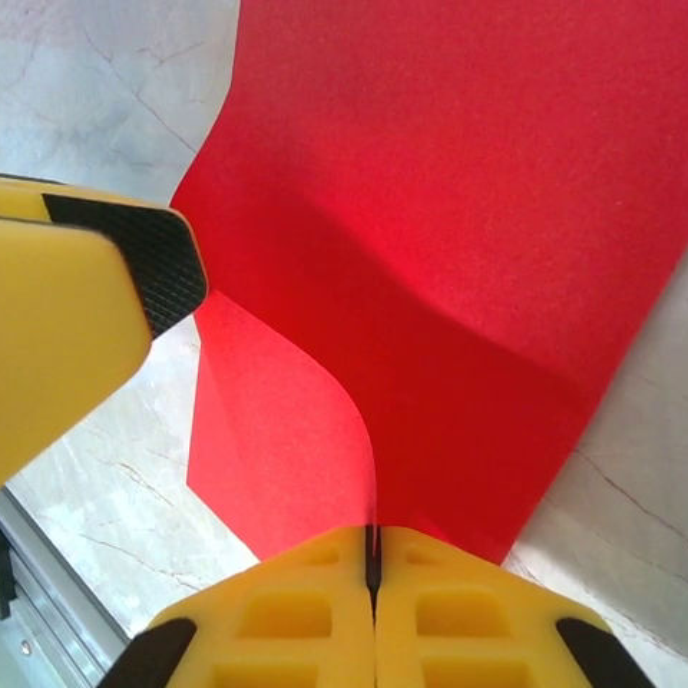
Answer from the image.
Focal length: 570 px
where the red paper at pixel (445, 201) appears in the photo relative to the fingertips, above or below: Above.
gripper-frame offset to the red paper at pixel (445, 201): 0.01 m to the right, 0.05 m up and 0.02 m forward.
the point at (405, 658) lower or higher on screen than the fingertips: Lower.
